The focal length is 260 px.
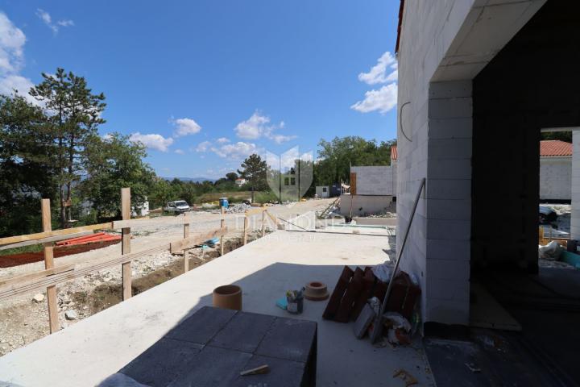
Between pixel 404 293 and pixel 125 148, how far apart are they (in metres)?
23.9

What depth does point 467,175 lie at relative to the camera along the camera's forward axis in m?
2.29

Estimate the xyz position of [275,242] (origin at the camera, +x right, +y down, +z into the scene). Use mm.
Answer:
(-443, 1450, 7637)

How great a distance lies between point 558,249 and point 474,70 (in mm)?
5404

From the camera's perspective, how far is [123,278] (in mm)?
4066

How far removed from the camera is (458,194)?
2.31 metres

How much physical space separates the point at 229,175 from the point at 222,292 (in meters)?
67.1

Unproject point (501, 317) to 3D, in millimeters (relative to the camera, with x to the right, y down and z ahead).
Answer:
(2073, 1212, 2518)

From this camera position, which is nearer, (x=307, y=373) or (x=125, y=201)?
(x=307, y=373)

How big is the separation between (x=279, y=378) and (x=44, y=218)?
402 cm

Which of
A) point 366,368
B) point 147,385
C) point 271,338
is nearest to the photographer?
point 147,385

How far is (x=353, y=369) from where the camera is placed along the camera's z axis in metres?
2.12

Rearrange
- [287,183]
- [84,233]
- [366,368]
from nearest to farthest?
[366,368], [84,233], [287,183]

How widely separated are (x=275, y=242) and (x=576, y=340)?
6.13 metres

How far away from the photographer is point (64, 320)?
5.39 m

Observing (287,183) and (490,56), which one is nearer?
(490,56)

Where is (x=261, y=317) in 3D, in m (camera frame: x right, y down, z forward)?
(-0.23, 0.99, 2.05)

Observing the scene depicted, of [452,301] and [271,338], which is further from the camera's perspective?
[452,301]

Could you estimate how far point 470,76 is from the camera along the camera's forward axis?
7.41ft

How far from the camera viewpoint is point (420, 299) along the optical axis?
2600 mm

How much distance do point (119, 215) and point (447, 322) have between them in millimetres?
24674

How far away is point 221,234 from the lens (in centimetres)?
690

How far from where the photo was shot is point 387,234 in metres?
8.62
